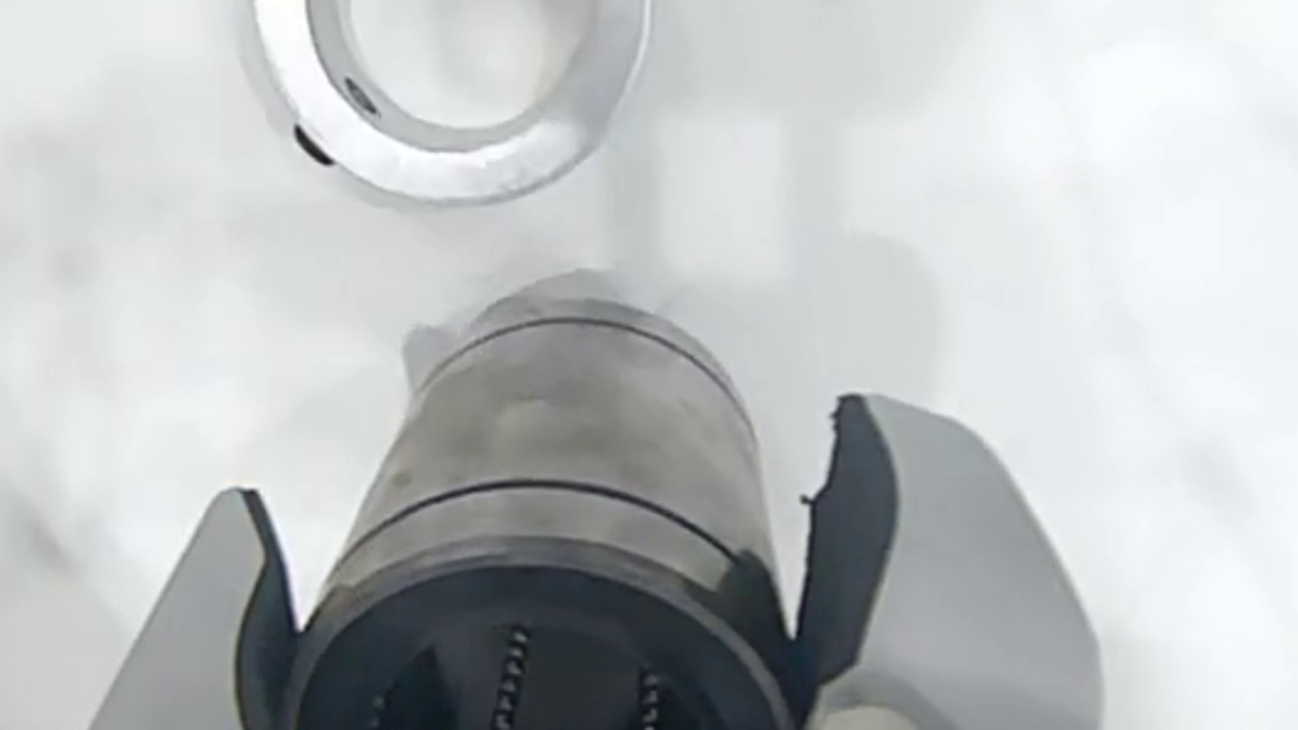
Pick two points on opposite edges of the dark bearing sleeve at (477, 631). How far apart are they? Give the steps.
Physical span ≈ 4.1 cm
Endpoints: (306, 631), (785, 631)
Span in pixels = 785 − 306 = 479 px
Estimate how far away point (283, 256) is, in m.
0.177
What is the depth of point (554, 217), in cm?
17.2
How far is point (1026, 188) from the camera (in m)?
0.167
